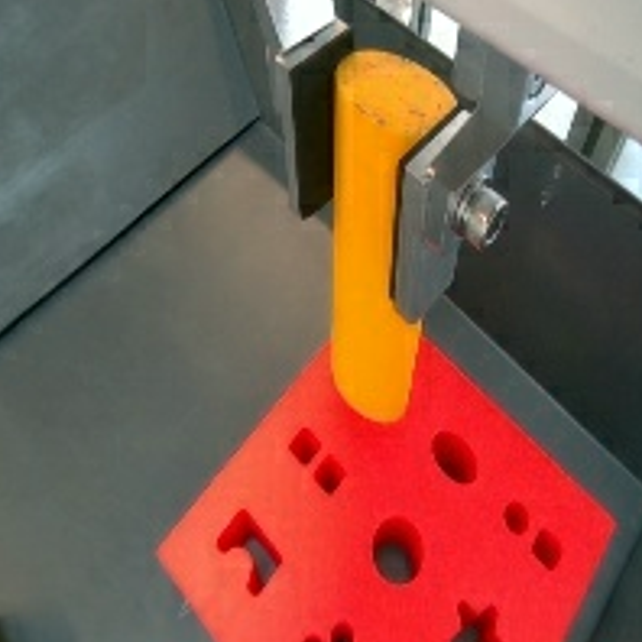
Let me know the depth of pixel (27,228). 48.4cm
Let me know the depth of pixel (254,325). 48.1cm
Let me know the depth of pixel (452,410). 38.8cm
Let me know the depth of pixel (212,617). 33.0cm
Let me know the depth of pixel (244,319). 48.5cm
Let me know the depth of pixel (53,562). 39.5cm
